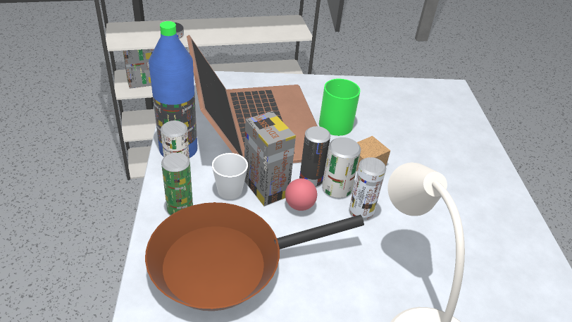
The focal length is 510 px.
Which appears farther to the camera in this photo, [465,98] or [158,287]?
[465,98]

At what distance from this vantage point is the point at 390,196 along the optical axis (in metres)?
0.90

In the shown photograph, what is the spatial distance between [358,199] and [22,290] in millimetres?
1501

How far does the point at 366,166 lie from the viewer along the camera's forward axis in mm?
989

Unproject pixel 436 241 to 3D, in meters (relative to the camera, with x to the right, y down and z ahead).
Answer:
(0.304, 0.162, 1.037)

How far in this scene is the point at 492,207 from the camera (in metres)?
1.12

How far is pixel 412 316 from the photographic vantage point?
88.1 cm

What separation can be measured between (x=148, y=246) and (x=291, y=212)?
0.30 meters

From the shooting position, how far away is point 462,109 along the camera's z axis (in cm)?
139.9

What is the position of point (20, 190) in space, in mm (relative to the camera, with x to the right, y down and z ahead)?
(-1198, 133, 2295)

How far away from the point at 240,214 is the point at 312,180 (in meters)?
0.19

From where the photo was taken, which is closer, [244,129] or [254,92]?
[244,129]

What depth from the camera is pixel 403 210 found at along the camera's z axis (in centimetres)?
88.9

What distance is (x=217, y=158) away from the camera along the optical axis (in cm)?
106.4

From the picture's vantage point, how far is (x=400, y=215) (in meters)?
1.08

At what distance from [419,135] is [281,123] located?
1.470 ft

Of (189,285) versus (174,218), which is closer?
(189,285)
